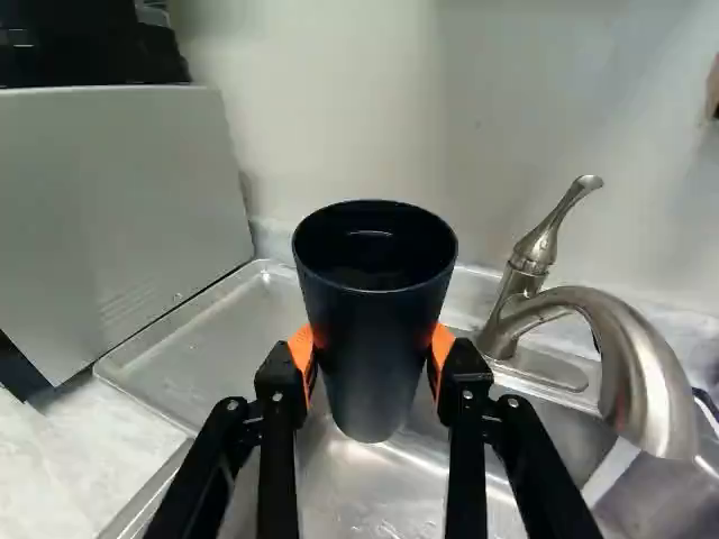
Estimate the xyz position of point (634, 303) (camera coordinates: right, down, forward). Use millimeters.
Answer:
(399, 34, 396)

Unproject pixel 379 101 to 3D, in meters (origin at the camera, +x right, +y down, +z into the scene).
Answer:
(0.015, -0.264, 0.394)

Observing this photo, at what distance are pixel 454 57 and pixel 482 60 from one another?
0.04m

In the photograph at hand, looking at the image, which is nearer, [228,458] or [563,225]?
[228,458]

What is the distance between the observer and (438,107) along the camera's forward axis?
37.1 centimetres

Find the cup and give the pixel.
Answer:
(372, 348)

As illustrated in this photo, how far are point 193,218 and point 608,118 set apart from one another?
57.9 cm

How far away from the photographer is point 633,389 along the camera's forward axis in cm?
15.9

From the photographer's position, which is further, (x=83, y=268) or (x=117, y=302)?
(x=117, y=302)

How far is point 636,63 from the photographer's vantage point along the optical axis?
0.28 m

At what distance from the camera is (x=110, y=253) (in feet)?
1.06

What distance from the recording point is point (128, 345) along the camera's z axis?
0.37 m

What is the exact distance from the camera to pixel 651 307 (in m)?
0.39

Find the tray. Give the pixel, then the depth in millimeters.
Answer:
(214,325), 443 millimeters

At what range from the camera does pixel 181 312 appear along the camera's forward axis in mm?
429

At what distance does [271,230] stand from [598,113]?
54.8cm

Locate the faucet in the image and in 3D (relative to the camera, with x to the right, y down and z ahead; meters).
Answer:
[658,393], at (0.170, 0.066, 0.152)

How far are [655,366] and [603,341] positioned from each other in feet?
0.09

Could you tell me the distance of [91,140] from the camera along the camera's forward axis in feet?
0.91

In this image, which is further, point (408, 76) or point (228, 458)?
point (408, 76)
